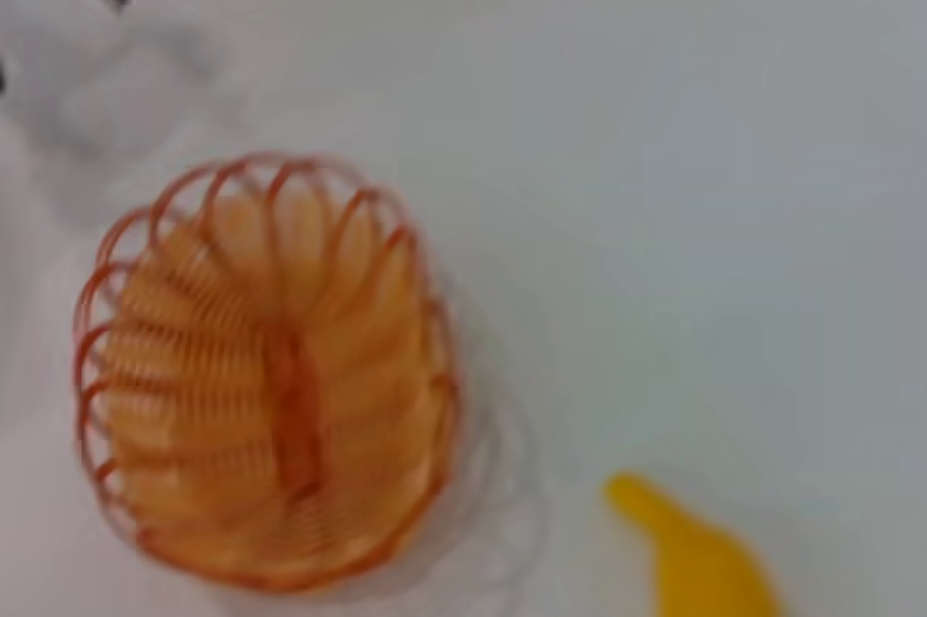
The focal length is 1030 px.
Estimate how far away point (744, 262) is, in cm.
38.3
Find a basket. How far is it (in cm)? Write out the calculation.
Location: (264, 366)
Opposite edges: (78, 404), (451, 345)
Size in the image = sqrt((451 - 78)**2 + (404 - 345)**2) = 378 px
Actual size ~ 13.5 cm
Distance = focal length * actual size / size in the image = 1030 * 13.5 / 378 = 36.8 cm
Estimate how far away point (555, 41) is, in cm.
47.3
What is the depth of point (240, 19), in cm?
51.3
